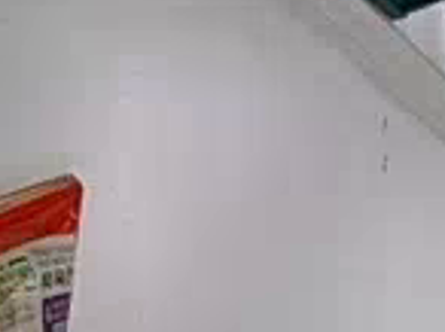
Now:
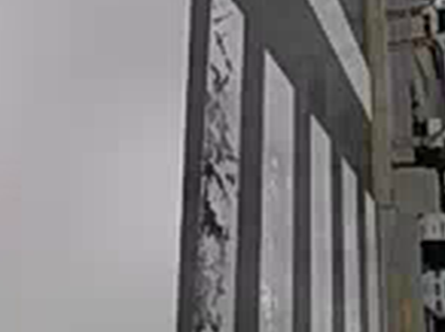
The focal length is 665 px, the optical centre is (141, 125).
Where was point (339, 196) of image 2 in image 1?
out of view
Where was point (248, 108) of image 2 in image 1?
out of view
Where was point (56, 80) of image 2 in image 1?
out of view
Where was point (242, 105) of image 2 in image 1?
out of view
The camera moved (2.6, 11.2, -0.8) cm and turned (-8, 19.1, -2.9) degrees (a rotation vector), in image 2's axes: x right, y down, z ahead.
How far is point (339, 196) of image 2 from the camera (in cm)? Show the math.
Match in image 1: out of view, so can't triangulate
Depth ~ 487.7 cm
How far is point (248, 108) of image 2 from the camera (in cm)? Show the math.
Match in image 1: out of view, so can't triangulate
Depth ~ 320.1 cm
